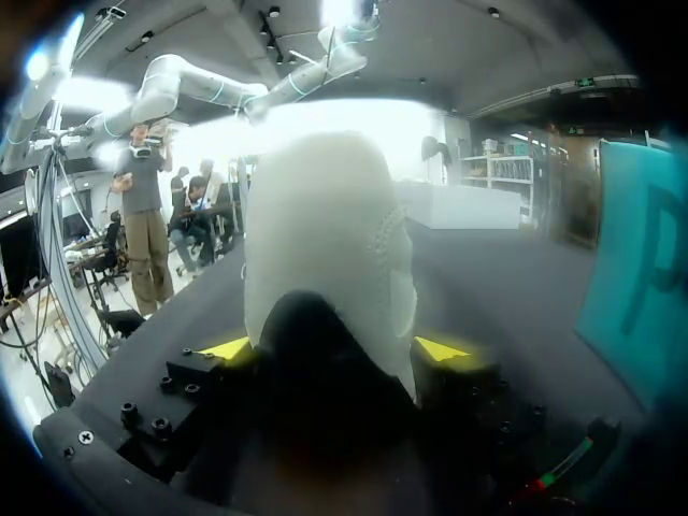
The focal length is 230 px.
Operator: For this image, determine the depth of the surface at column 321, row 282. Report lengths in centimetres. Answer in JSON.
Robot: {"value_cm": 7.6}
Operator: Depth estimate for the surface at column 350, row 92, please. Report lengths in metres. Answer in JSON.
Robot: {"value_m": 3.929}
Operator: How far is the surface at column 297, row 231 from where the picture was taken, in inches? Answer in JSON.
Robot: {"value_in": 2.9}
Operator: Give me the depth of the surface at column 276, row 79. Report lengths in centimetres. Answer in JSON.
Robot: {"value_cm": 302.0}
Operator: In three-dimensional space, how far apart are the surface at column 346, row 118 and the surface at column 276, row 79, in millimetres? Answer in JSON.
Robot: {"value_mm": 1725}
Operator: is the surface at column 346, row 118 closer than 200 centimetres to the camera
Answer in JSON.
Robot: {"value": false}
